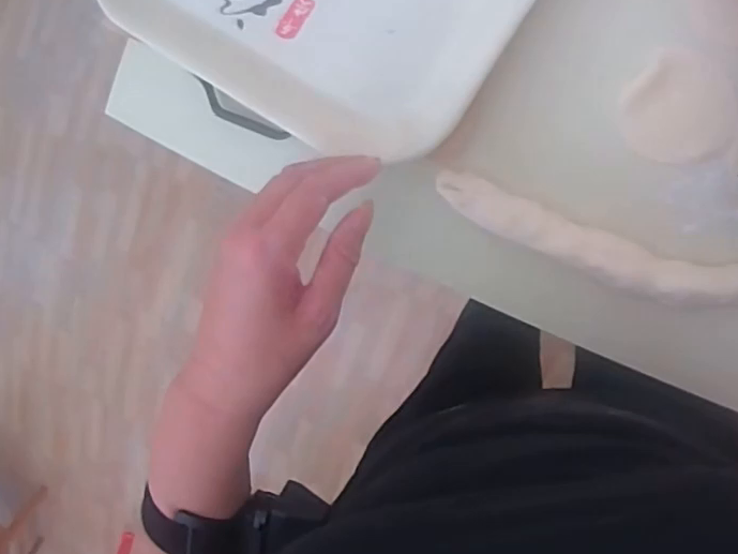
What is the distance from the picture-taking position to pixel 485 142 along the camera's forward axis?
395 mm

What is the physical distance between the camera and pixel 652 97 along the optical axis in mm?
373

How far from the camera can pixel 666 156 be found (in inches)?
15.15

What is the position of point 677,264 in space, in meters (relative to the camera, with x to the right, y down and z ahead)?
(0.200, -0.008, 0.397)

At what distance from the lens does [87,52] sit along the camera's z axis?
3.897ft

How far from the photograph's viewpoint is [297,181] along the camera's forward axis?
0.323m

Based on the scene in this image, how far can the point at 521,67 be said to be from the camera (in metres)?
0.378

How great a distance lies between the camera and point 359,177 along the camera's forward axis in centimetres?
33.6

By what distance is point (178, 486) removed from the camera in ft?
1.057

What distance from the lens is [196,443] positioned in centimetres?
31.8
